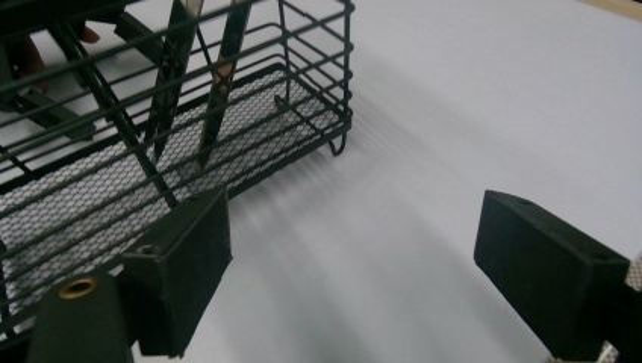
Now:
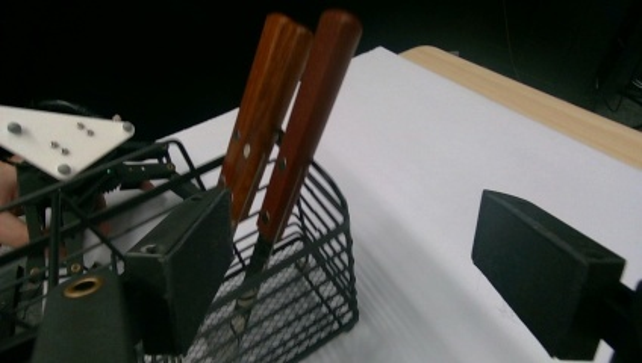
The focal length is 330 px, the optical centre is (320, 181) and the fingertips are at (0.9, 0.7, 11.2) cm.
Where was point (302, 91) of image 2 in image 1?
out of view
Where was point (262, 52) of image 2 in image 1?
out of view
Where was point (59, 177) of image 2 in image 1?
out of view
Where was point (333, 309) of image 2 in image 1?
[316, 124]
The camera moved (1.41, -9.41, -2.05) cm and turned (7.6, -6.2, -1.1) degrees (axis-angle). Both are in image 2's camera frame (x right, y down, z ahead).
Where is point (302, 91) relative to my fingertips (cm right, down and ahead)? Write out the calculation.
In image 1: out of view, so can't triangulate
Depth ≈ 12.5 cm
Right of the camera = (x - centre x) * depth / focal length = (302 - 320) * 12.5 / 330 = -0.7 cm
Down from the camera = (y - centre y) * depth / focal length = (91 - 181) * 12.5 / 330 = -3.4 cm
From the fingertips = (right, down, depth) - fingertips = (-0.7, -3.4, 12.5) - (0.9, 0.7, 11.2) = (-1.6, -4.1, 1.3) cm
Between the fingers? no
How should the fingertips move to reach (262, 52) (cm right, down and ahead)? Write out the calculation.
In image 1: out of view, so can't triangulate
Depth ≈ 15.5 cm
Right of the camera = (x - centre x) * depth / focal length = (262 - 320) * 15.5 / 330 = -2.7 cm
Down from the camera = (y - centre y) * depth / focal length = (52 - 181) * 15.5 / 330 = -6.1 cm
From the fingertips = (right, down, depth) - fingertips = (-2.7, -6.1, 15.5) - (0.9, 0.7, 11.2) = (-3.6, -6.8, 4.3) cm
Between the fingers? no
